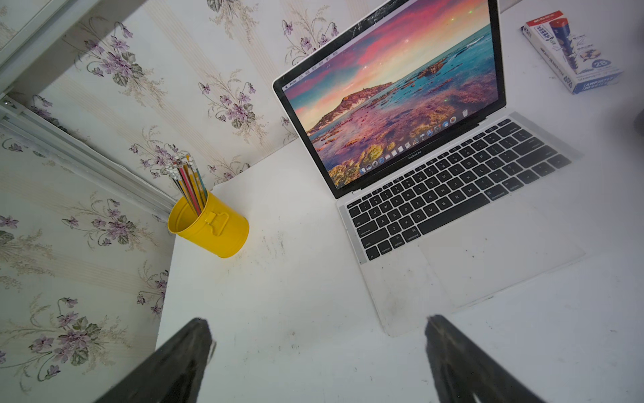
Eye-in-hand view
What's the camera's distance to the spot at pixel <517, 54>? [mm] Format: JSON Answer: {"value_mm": 399}
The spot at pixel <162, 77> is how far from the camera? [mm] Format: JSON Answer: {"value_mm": 456}
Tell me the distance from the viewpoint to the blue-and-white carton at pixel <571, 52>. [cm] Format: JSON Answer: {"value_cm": 33.9}
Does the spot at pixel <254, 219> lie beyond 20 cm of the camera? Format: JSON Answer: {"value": true}
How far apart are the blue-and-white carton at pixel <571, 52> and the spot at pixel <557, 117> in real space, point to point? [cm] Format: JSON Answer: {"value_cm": 11.1}
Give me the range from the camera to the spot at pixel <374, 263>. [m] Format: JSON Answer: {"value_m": 0.319}
